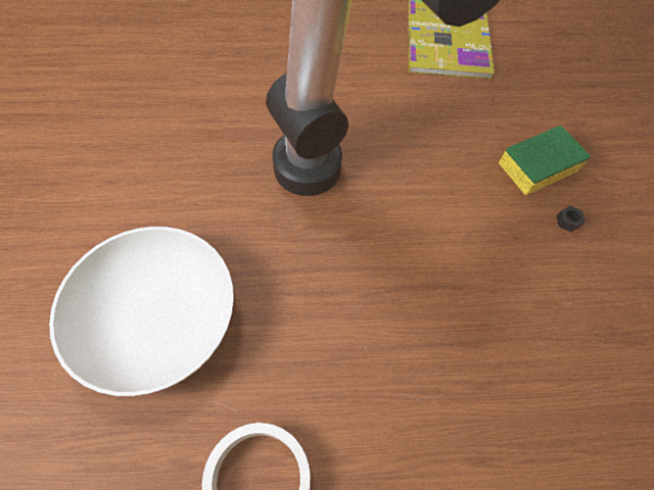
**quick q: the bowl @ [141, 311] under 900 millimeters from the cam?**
Yes.

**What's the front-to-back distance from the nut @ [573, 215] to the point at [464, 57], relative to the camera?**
Around 118 millimeters.

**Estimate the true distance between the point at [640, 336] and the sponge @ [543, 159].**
Around 224 millimeters.

